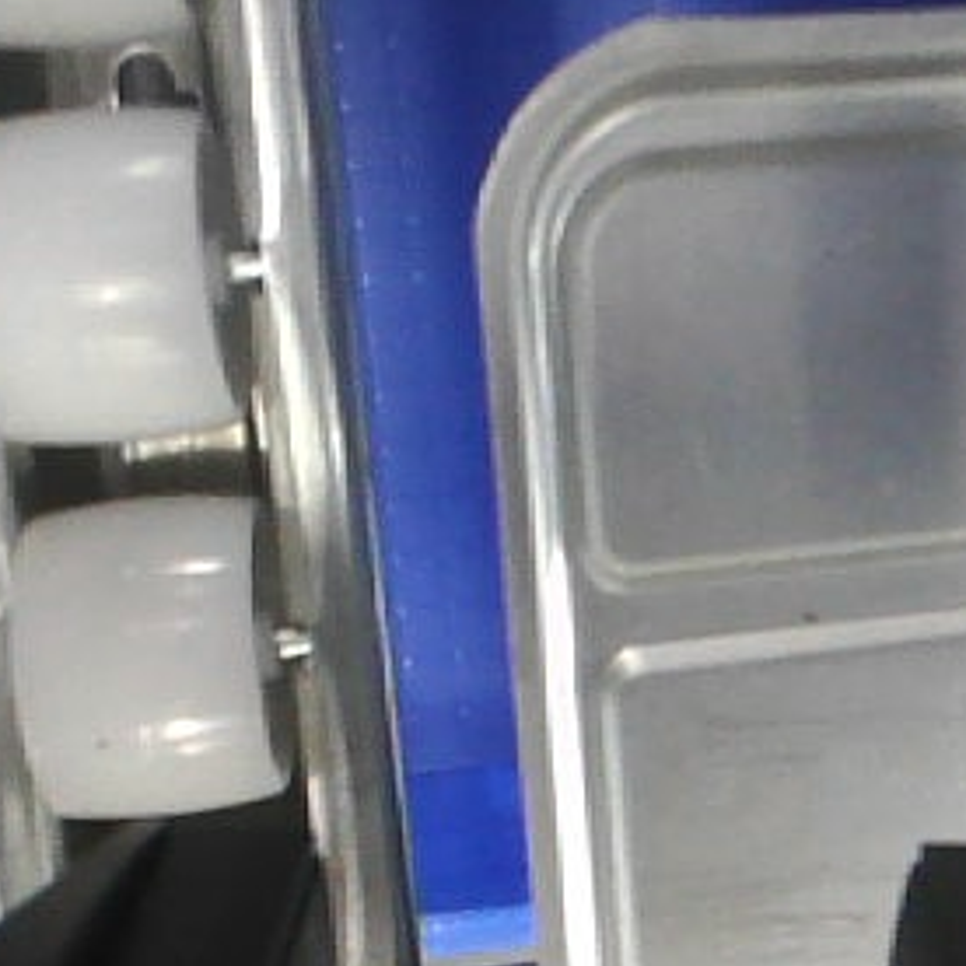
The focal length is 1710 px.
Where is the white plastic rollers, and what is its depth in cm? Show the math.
Pixel: (138, 645)
Edge pixels: (14, 675), (264, 642)
Size in the image = sqrt((264 - 14)^2 + (675 - 642)^2) = 252 px
Real size: about 2.4 cm
Distance = focal length * real size / size in the image = 1710 * 2.4 / 252 = 16.3 cm
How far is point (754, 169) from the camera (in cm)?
15.4
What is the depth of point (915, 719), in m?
0.17
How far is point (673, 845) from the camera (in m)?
0.17
